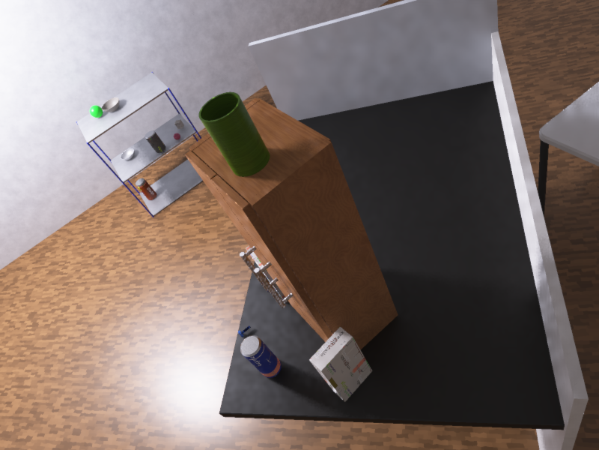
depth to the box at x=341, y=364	95.2 centimeters
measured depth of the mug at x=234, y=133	68.0 centimeters
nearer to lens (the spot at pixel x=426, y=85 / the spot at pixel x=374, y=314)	the spot at pixel x=374, y=314
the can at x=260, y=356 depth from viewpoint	105.7 centimeters
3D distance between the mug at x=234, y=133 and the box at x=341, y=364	53.3 centimeters
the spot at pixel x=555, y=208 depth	194.3 centimeters
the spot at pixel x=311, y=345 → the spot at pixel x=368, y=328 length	16.7 centimeters
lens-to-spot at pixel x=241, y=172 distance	73.6 centimeters
